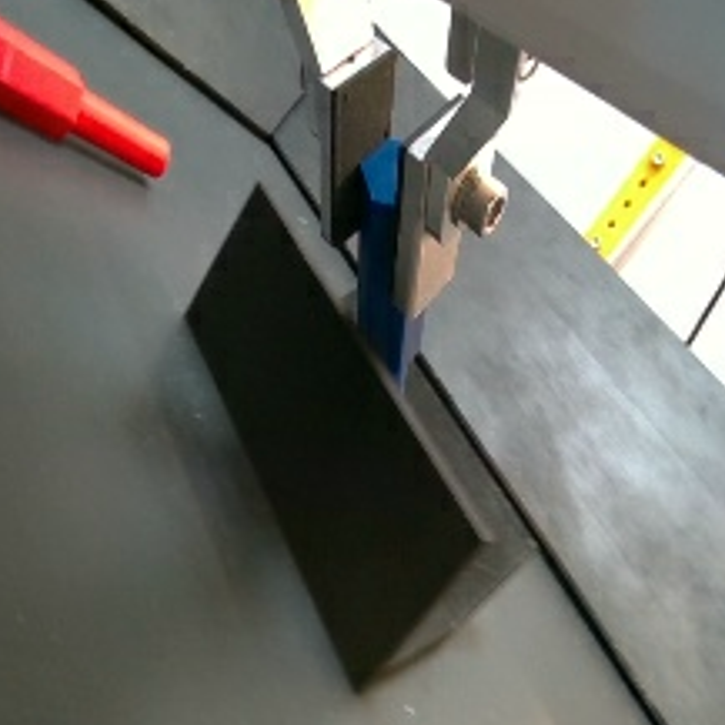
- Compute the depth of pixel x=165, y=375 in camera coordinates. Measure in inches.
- 6.5 inches
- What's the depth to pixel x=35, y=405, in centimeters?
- 12.0 centimeters
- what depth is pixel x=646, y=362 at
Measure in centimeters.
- 41.3 centimeters
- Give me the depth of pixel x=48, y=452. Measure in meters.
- 0.115 meters
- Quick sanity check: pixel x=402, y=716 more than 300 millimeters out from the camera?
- No
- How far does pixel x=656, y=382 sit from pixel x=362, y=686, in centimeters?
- 35.2 centimeters
